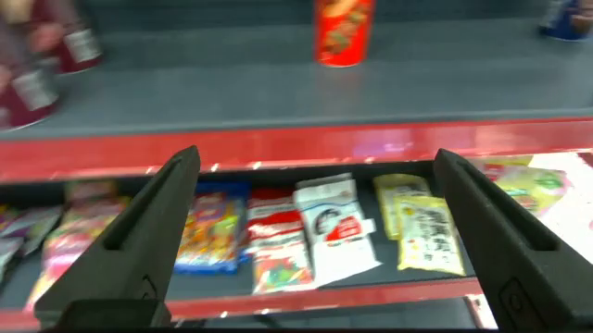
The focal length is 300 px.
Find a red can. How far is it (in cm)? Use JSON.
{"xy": [345, 31], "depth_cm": 37.8}
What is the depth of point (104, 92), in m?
0.370
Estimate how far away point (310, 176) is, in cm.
79.4
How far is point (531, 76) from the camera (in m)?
0.383
